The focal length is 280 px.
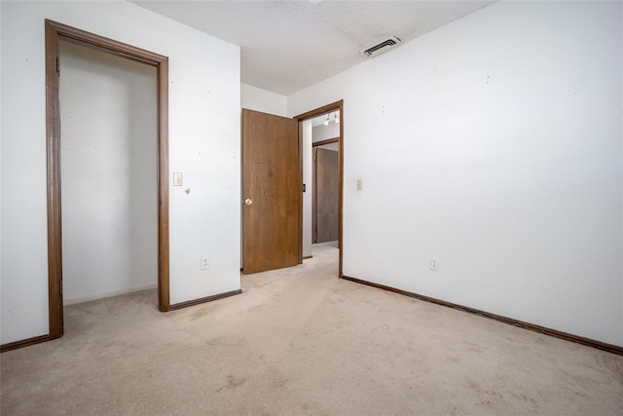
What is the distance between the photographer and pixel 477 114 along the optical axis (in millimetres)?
2312

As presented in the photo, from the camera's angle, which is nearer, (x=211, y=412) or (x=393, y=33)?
(x=211, y=412)

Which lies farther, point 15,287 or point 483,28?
point 483,28

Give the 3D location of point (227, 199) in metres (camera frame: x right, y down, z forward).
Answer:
(-0.81, -0.08, 2.76)

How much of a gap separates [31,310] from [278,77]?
10.4ft

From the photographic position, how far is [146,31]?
89.0 inches

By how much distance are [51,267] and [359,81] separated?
10.4 ft

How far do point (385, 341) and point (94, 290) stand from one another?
2668mm

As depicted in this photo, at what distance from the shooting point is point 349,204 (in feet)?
10.8

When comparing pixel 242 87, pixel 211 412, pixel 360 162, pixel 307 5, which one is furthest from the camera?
pixel 242 87

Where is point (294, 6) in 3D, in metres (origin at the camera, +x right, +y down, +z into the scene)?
(-0.13, -1.57, 2.21)

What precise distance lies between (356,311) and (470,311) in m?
0.93

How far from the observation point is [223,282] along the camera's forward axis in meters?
2.74

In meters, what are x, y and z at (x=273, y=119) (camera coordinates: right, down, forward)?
(-0.50, -1.15, 3.71)

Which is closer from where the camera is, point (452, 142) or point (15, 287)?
point (15, 287)

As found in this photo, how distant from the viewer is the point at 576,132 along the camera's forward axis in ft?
6.16

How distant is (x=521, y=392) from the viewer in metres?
1.39

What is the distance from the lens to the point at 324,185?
20.5 feet

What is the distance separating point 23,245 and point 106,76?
5.81 ft

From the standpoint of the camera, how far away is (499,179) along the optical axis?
86.6 inches

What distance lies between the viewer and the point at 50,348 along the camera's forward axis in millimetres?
1774

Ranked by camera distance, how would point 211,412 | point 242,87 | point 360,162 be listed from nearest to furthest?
point 211,412 → point 360,162 → point 242,87

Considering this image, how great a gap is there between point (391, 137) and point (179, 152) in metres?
2.01
